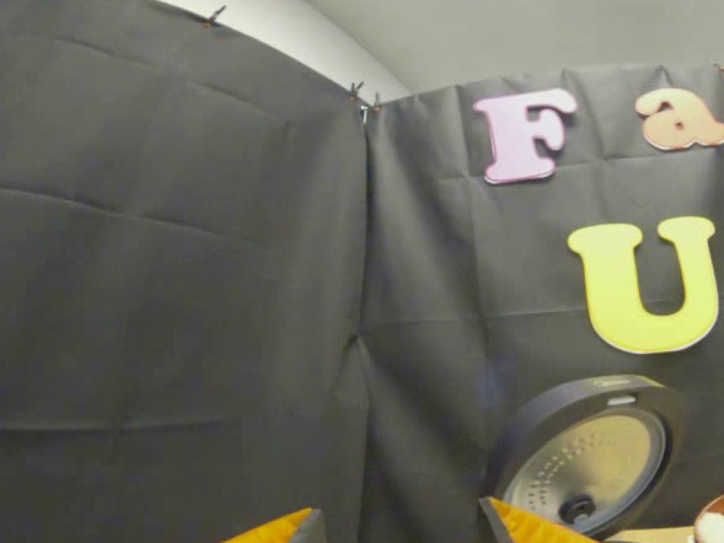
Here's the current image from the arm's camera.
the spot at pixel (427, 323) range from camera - 100.4 cm
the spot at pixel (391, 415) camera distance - 96.4 cm
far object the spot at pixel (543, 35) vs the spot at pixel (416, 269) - the spot at pixel (543, 35)
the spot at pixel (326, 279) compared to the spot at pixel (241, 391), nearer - the spot at pixel (241, 391)
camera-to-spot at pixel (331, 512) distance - 80.7 cm
